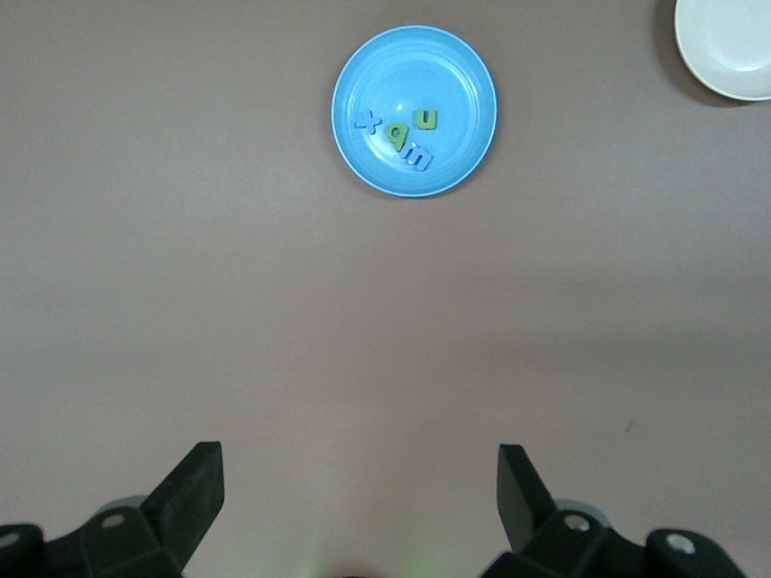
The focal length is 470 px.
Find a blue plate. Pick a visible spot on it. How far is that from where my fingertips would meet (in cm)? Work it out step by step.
Where the fingertips would meet: pixel (360, 470), depth ≈ 16.4 cm
Blue plate: pixel (458, 72), depth ≈ 56.2 cm
Ahead = object depth - fingertip depth = 56.2 - 16.4 = 39.8 cm
Right of the fingertips ≈ 9.4 cm
Down from the fingertips ≈ -33.0 cm
Straight-line distance = √(ahead² + right² + down²) = √(39.8² + 9.4² + (-33.0)²) = 52.5 cm
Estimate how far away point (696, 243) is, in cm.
59.1
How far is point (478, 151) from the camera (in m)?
0.571
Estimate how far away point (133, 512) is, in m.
0.109
